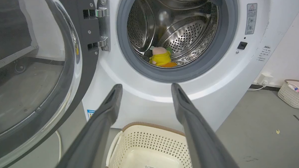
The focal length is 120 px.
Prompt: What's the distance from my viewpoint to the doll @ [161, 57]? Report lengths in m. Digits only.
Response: 0.58

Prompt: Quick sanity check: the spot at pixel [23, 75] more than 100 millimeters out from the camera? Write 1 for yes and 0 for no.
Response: 1

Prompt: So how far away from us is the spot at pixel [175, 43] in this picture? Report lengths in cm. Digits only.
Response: 74

